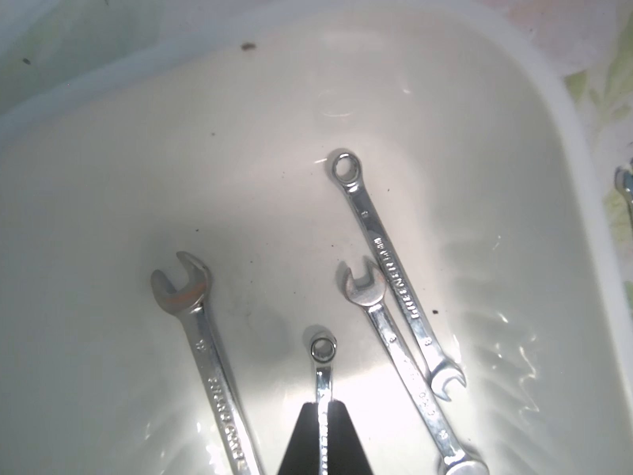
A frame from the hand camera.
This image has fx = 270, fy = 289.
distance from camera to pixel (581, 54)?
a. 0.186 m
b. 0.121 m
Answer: b.
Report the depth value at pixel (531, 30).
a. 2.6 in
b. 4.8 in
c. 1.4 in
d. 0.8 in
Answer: b.
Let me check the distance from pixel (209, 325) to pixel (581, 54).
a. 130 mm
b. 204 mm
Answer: b.
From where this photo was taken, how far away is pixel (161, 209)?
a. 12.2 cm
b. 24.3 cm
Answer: a.
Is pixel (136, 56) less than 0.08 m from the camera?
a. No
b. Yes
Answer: a.
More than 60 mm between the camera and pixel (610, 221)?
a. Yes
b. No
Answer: a.
